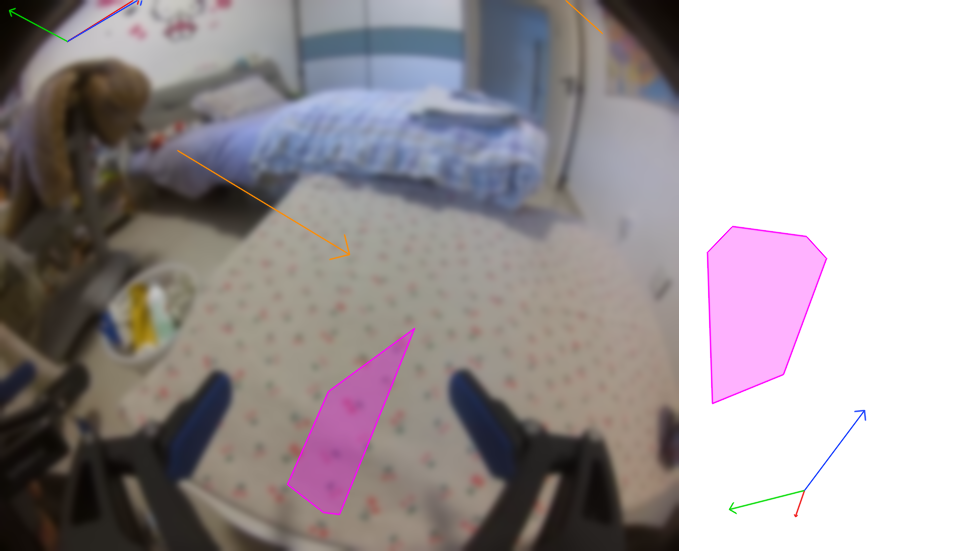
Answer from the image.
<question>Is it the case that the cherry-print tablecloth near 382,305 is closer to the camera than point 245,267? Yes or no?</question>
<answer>Yes</answer>
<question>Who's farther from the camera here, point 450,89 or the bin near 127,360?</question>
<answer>The farther one is point 450,89.</answer>
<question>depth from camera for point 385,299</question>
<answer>I'd say 29 cm.</answer>
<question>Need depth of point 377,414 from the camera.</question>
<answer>The depth is 20 cm.</answer>
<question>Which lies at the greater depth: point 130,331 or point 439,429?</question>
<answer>That's point 130,331.</answer>
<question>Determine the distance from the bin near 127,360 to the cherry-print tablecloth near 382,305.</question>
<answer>approx 33 cm</answer>
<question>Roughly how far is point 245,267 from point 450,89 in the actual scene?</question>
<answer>About 234 cm.</answer>
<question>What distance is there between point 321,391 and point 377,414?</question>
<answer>Roughly 5 cm.</answer>
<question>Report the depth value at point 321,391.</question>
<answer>Maybe 22 cm.</answer>
